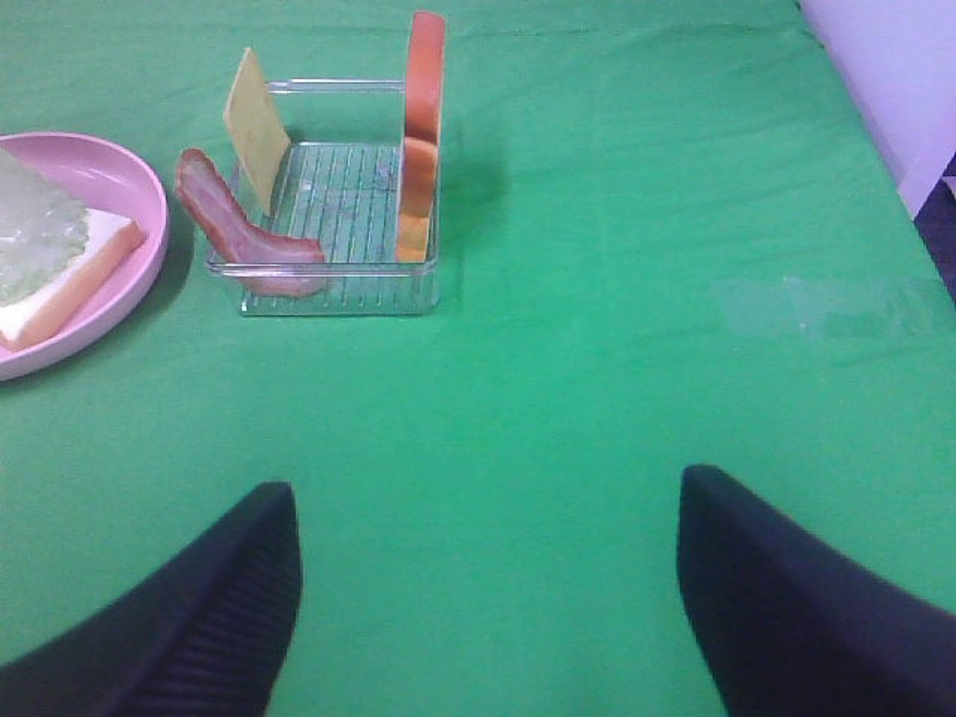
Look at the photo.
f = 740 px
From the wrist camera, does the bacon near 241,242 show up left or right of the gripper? Left
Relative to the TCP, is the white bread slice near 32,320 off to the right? No
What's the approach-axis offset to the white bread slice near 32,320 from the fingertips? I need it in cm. About 31.2cm
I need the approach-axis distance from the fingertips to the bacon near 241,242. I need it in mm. About 339mm
